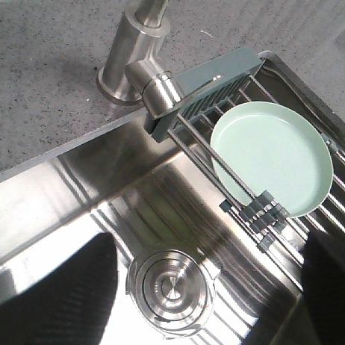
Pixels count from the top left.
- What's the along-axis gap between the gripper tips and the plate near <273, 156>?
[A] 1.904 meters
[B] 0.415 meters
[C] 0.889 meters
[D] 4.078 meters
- B
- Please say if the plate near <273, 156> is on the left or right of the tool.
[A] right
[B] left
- A
